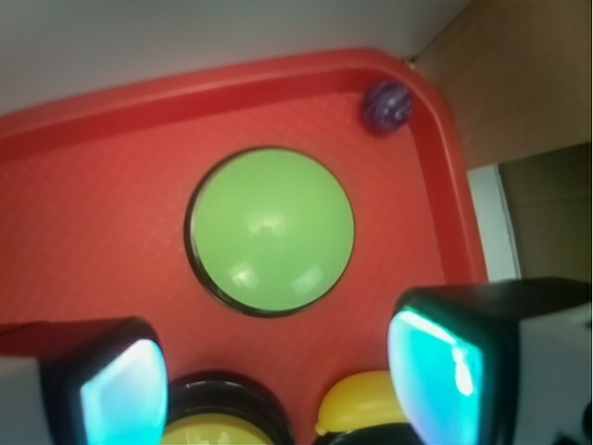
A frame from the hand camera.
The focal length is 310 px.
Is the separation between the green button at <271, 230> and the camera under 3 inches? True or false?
false
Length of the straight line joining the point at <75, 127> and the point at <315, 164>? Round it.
4 inches
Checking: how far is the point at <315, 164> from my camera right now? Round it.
5 inches
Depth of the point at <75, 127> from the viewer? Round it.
5 inches
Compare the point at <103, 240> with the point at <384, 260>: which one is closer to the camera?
the point at <103, 240>
